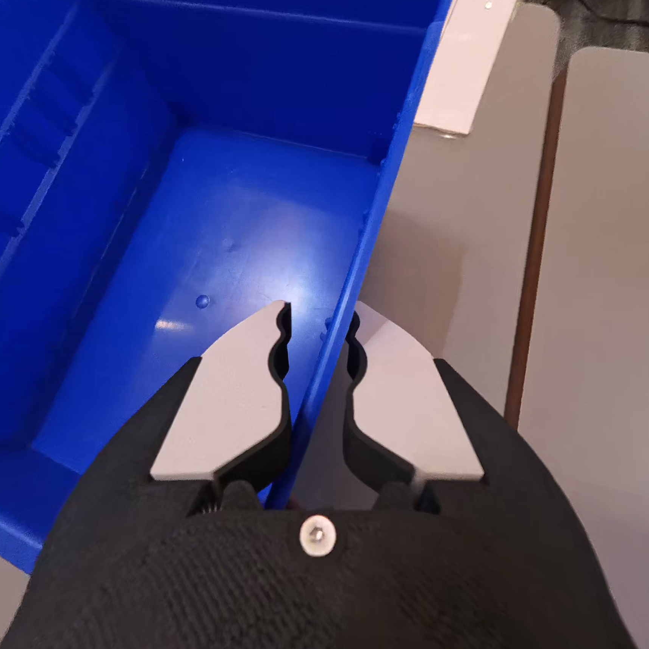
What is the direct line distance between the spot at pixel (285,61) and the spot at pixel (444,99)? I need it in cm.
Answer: I'd say 16.5 cm.
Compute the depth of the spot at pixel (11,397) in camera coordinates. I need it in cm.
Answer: 18.9 cm or so.
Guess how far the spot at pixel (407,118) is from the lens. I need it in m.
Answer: Its depth is about 0.109 m.
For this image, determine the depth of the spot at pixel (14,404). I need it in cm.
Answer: Roughly 19.1 cm from the viewpoint.
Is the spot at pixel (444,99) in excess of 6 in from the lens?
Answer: Yep.
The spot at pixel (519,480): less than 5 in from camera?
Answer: Yep.
